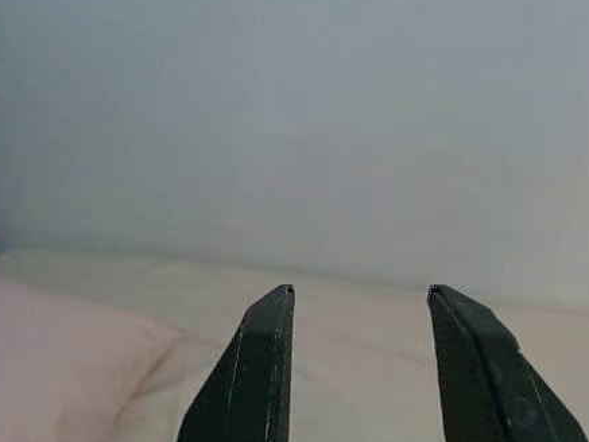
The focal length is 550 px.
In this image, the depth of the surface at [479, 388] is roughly 3 inches.
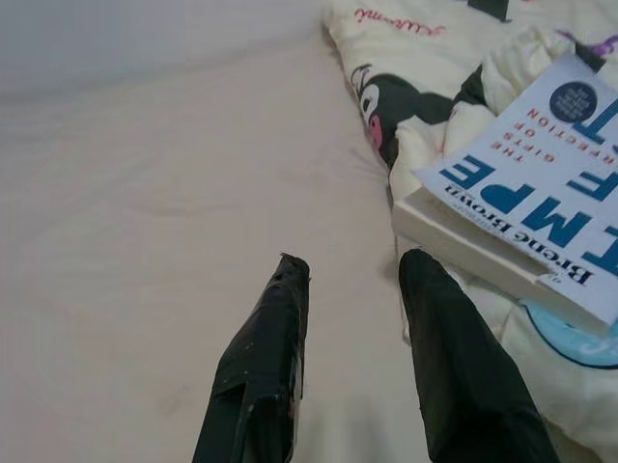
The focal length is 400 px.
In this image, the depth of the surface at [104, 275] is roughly 17 inches.
